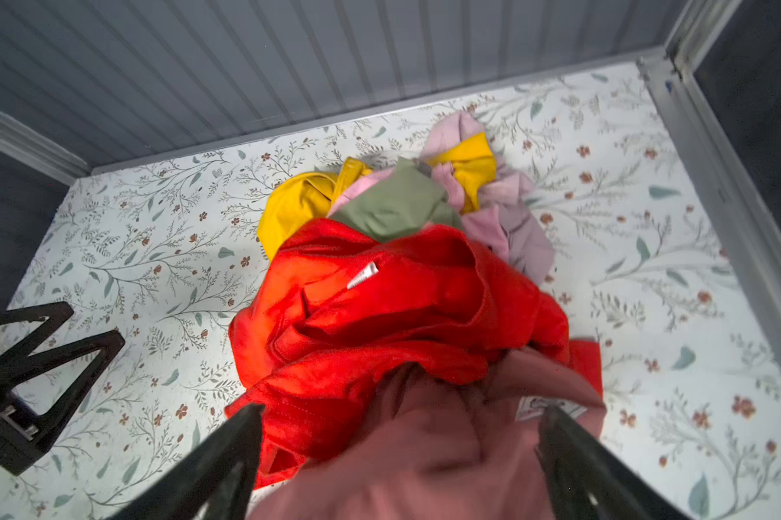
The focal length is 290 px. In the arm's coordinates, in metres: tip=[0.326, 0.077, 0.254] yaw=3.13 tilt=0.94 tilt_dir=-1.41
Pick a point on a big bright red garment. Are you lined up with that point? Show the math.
Big bright red garment: at (447, 307)
Going straight down, the gripper lands at: (453, 409)
Gap right in the picture ≈ 0.009 m (as if seen from straight overhead; perspective puts the point's pixel left of the landing spot)
Gap up in the picture ≈ 0.071 m
Picture right, in the arm's axes = (cos(yaw), sin(yaw)) = (cos(3.13), sin(3.13)) = (-1.000, 0.012)
Picture up, in the arm's axes = (-sin(yaw), cos(yaw)) = (-0.012, -1.000)
Move = gap right * picture right + gap up * picture up = 0.009 * (-1.000, 0.012) + 0.071 * (-0.012, -1.000) = (-0.010, -0.071) m
Target = tip + move = (0.326, 0.077) + (-0.010, -0.071) = (0.316, 0.006) m
Distance to move = sqrt((-0.010)^2 + (-0.071)^2) = 0.072 m
Lined up (within 0.02 m)? 0.072 >= 0.02, so no
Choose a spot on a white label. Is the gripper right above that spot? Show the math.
White label: at (371, 269)
Going straight down, the gripper lands at: (453, 409)
Gap right in the picture ≈ -0.048 m
Gap up in the picture ≈ 0.097 m
Picture right, in the arm's axes = (cos(yaw), sin(yaw)) = (cos(3.13), sin(3.13)) = (-1.000, 0.012)
Picture up, in the arm's axes = (-sin(yaw), cos(yaw)) = (-0.012, -1.000)
Move = gap right * picture right + gap up * picture up = -0.048 * (-1.000, 0.012) + 0.097 * (-0.012, -1.000) = (0.047, -0.098) m
Target = tip + move = (0.326, 0.077) + (0.047, -0.098) = (0.373, -0.021) m
Distance to move = sqrt(0.047^2 + (-0.098)^2) = 0.109 m
Lined up (within 0.02 m)? 0.109 >= 0.02, so no
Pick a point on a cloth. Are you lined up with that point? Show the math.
Cloth: at (403, 203)
Going straight down, the gripper lands at: (453, 409)
Gap right in the picture ≈ -0.027 m
Gap up in the picture ≈ 0.176 m
Picture right, in the arm's axes = (cos(yaw), sin(yaw)) = (cos(3.13), sin(3.13)) = (-1.000, 0.012)
Picture up, in the arm's axes = (-sin(yaw), cos(yaw)) = (-0.012, -1.000)
Move = gap right * picture right + gap up * picture up = -0.027 * (-1.000, 0.012) + 0.176 * (-0.012, -1.000) = (0.025, -0.176) m
Target = tip + move = (0.326, 0.077) + (0.025, -0.176) = (0.351, -0.099) m
Distance to move = sqrt(0.025^2 + (-0.176)^2) = 0.178 m
Lined up (within 0.02 m)? 0.178 >= 0.02, so no
